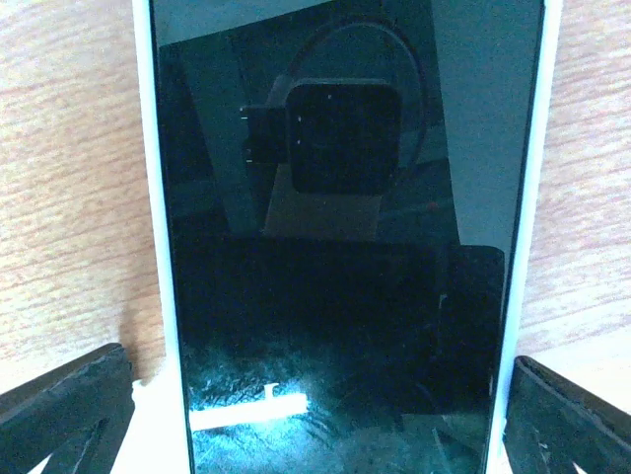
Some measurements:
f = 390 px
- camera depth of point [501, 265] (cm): 8
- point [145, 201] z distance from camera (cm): 9
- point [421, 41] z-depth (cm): 7
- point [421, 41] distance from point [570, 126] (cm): 4
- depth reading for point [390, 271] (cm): 8
